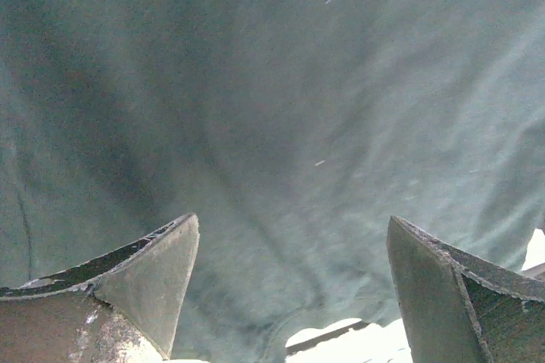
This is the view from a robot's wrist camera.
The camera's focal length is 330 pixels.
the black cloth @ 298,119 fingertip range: 2.3 inches
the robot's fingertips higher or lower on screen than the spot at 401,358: higher
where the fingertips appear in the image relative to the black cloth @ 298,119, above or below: below
